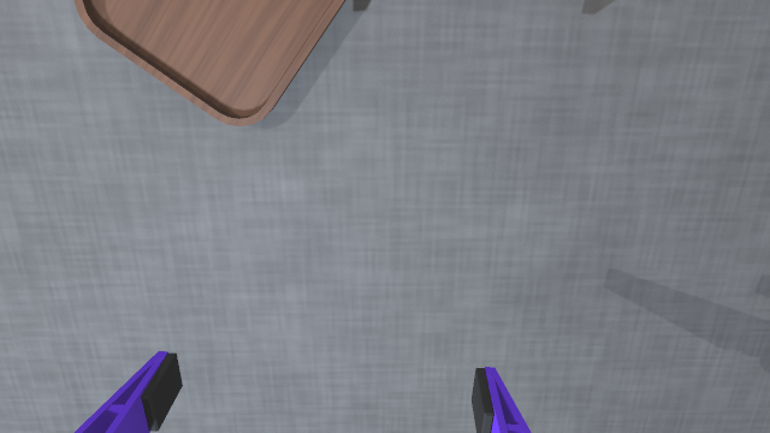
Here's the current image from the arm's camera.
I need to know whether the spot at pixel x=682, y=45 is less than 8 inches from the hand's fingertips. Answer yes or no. no
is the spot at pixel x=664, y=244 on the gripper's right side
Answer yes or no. yes
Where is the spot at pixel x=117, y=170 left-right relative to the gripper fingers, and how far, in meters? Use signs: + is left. 0.145
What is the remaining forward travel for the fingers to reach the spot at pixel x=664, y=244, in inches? 7.0
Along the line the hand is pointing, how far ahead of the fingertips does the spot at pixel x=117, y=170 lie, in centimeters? 16.6
